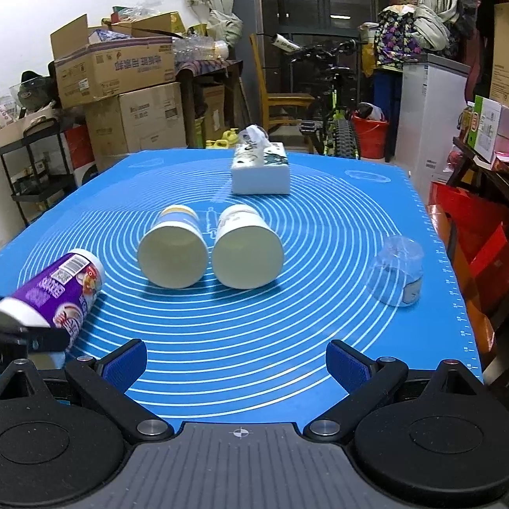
Query: Jaw opening for the tissue box near x=257, y=172?
Result: 3.4in wide.
Query: If I'm looking through this camera, how far away is the white cup near x=246, y=257?
Result: The depth is 10.6in.
Query: Report the depth value at the tissue box near x=257, y=172.
Result: Around 16.7in.
